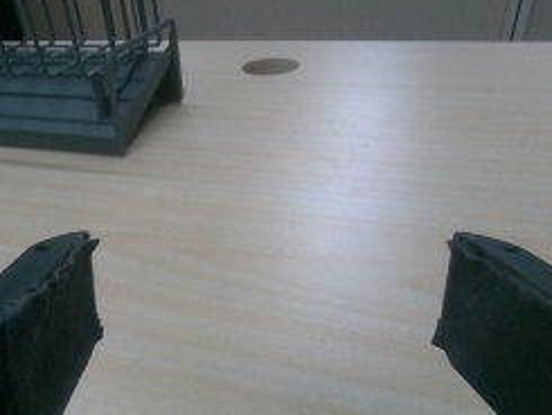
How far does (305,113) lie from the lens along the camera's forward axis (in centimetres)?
35.4

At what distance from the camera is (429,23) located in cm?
161.5

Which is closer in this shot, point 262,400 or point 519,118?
point 262,400

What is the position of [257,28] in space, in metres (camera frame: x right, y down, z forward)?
(-0.069, -0.634, 1.761)

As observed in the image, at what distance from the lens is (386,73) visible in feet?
1.383

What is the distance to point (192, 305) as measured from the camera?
0.193 meters

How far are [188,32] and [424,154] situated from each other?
1716 mm

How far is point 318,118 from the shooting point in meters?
0.349

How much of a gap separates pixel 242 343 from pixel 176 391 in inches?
1.18

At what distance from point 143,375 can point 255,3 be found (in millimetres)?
1716

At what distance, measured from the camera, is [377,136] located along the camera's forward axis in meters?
0.321

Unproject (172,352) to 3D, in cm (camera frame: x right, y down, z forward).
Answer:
(-3.8, 5.3, 17.3)

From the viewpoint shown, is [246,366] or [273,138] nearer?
[246,366]

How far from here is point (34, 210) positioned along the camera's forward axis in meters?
0.251

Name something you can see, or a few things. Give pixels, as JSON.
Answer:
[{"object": "dark wire basket", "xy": [5, 57]}]

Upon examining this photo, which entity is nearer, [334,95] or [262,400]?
[262,400]

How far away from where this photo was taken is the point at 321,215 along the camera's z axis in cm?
24.6

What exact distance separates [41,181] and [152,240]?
3.89 inches
